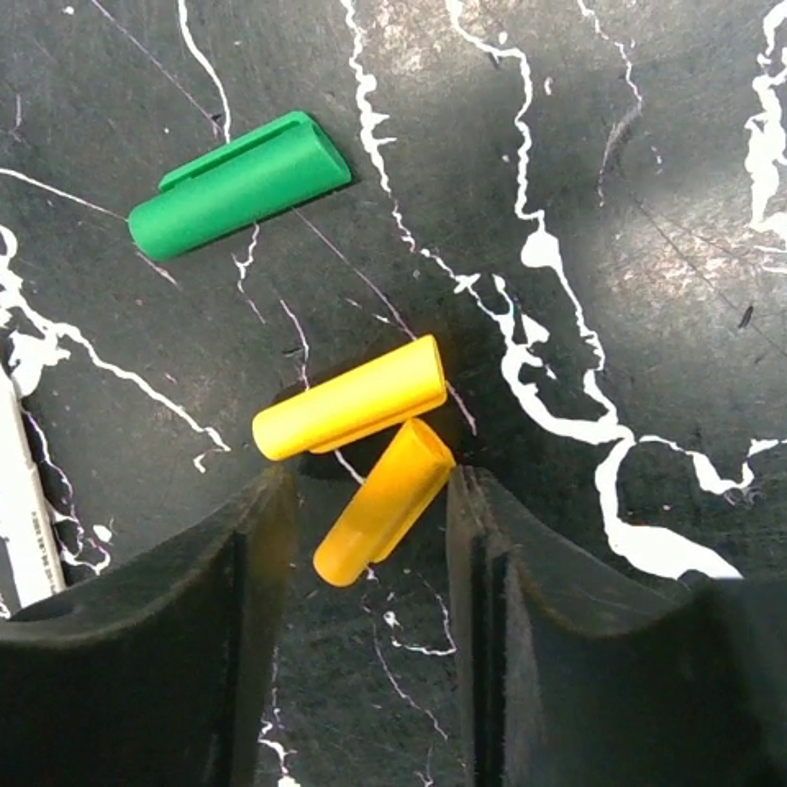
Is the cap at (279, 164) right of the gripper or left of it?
Left
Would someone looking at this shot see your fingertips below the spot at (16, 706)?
No
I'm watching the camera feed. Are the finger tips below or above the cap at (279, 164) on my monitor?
Below
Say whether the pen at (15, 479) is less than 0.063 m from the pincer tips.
No
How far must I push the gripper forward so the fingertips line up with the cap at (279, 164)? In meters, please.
~0.026 m
